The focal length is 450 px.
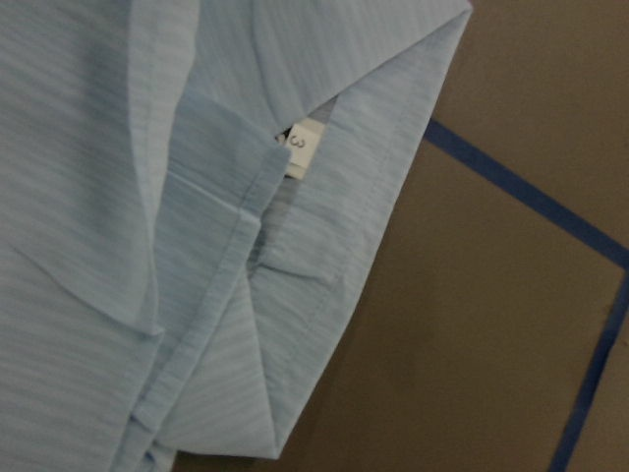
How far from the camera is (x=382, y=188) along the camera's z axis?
18.9cm

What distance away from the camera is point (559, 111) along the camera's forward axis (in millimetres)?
217

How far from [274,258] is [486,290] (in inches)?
3.83

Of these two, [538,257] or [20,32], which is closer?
[20,32]

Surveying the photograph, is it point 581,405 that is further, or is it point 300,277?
point 581,405

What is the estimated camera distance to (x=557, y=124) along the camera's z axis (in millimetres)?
217

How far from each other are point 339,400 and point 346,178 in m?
0.089

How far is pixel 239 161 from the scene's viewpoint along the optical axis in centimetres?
17.1

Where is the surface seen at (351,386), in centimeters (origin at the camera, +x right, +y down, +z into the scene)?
(1.4, 6.2, 18.4)

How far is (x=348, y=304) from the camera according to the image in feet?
0.599

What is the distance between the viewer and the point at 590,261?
221 mm

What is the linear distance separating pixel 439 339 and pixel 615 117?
0.480ft

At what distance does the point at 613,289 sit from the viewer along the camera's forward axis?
22.4 cm

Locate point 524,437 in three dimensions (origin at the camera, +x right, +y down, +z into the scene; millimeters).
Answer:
(95, 92, 207)

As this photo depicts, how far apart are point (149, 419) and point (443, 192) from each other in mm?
145

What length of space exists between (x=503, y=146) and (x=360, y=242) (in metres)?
0.084

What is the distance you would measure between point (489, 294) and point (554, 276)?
0.037 meters

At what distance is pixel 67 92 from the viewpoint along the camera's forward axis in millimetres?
154

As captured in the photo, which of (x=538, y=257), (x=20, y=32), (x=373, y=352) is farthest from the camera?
(x=538, y=257)

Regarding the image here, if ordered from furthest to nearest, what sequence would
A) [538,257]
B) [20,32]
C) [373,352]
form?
[538,257] > [373,352] > [20,32]

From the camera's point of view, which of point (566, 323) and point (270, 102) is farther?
point (566, 323)

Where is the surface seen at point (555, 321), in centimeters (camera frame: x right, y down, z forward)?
(11.3, 4.1, 21.4)

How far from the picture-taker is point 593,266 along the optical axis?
0.221m
